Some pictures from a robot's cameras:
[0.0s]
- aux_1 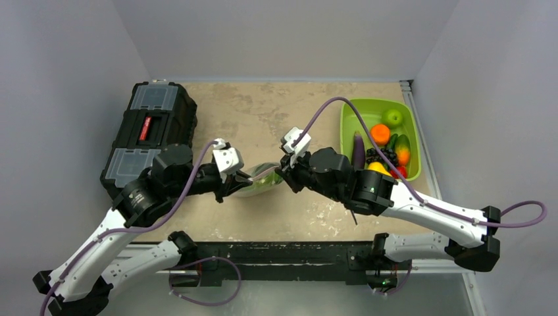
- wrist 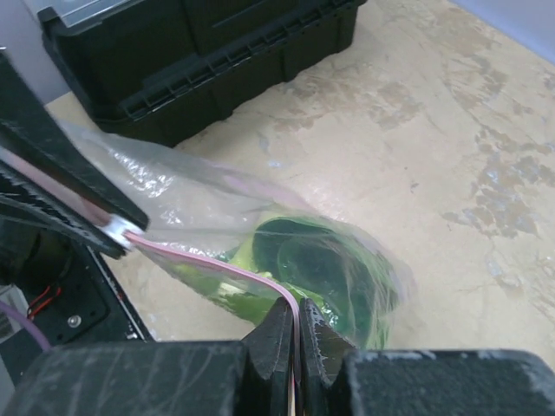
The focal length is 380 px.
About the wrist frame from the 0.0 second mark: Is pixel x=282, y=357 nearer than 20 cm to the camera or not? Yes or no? yes
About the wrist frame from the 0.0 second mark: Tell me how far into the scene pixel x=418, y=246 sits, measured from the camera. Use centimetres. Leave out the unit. 45.2
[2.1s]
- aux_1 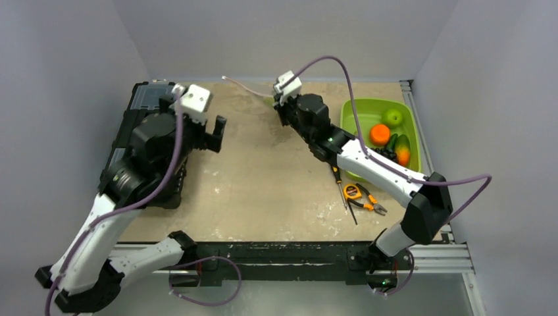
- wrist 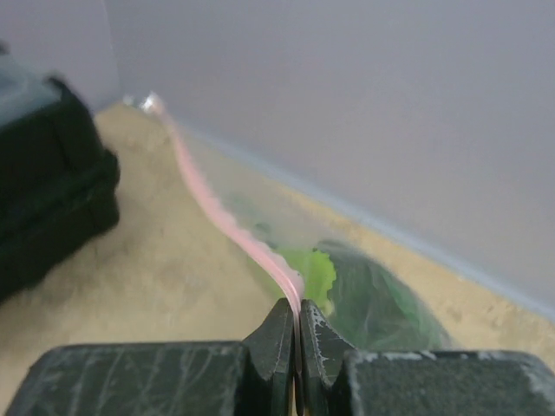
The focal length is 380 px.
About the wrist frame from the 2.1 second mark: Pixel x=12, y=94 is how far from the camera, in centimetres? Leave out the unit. 39.6
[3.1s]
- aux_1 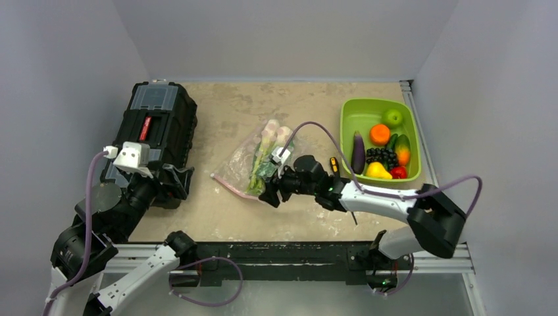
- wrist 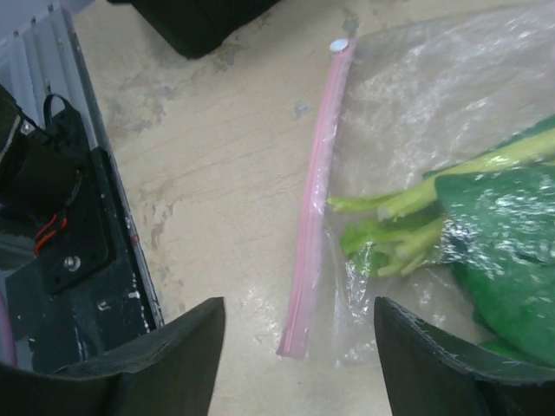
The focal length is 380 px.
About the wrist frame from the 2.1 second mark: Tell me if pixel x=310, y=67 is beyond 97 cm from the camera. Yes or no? no
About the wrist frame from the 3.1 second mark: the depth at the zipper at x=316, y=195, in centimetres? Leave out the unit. 25.2
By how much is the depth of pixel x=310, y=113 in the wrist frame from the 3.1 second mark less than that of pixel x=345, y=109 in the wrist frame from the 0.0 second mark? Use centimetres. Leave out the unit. 24.3
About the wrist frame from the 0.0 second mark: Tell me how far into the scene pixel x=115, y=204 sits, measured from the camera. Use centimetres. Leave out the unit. 14.7
